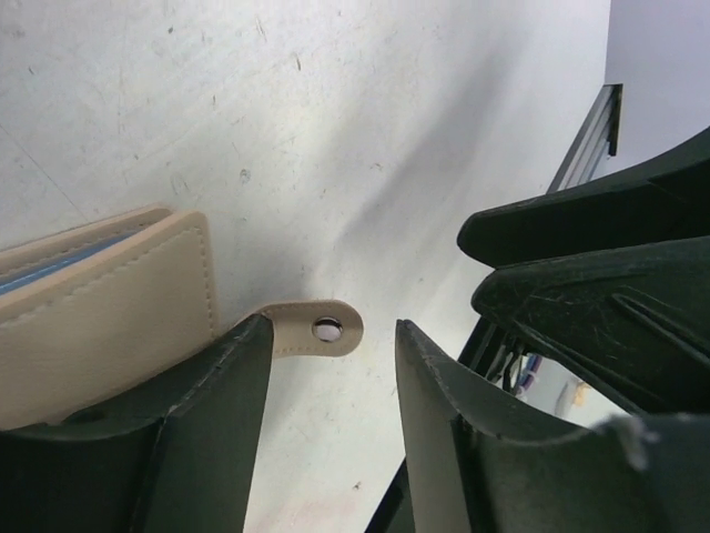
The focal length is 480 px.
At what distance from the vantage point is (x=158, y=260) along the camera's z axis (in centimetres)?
10.1

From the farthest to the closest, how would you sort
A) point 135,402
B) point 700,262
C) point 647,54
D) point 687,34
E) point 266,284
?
point 647,54, point 687,34, point 266,284, point 700,262, point 135,402

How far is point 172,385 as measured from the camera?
0.291 feet

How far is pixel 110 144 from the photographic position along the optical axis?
103 millimetres

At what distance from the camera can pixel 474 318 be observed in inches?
12.79

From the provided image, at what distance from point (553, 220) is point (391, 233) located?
0.224ft

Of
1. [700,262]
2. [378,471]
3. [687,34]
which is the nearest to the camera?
[700,262]

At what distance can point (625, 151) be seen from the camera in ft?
1.93

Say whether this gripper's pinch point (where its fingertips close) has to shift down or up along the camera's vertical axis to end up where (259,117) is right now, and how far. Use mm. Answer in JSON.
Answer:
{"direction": "up", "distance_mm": 61}

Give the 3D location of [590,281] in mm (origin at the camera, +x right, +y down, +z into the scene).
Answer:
(62, 4, 126)

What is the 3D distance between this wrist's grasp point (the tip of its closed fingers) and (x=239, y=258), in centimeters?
3.5

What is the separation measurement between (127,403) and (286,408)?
0.10m

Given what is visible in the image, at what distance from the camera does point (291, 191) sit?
153 millimetres

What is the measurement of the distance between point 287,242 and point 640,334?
0.11m

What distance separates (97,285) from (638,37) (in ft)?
1.87

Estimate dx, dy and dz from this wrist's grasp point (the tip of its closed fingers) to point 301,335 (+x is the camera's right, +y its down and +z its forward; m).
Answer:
(-0.009, 0.003, 0.003)

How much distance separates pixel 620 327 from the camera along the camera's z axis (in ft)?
0.43

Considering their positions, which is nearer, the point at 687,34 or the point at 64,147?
the point at 64,147

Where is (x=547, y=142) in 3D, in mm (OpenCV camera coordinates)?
(149, -96, 375)

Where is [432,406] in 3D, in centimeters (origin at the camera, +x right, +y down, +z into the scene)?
(1.4, 2.5, 8.6)

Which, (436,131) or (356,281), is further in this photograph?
(436,131)

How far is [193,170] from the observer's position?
4.80 inches

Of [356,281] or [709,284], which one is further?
[356,281]

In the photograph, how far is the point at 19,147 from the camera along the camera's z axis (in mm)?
89

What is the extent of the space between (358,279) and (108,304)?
0.12m

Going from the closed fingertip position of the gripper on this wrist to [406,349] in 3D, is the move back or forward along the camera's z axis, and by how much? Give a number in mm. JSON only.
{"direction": "back", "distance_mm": 27}
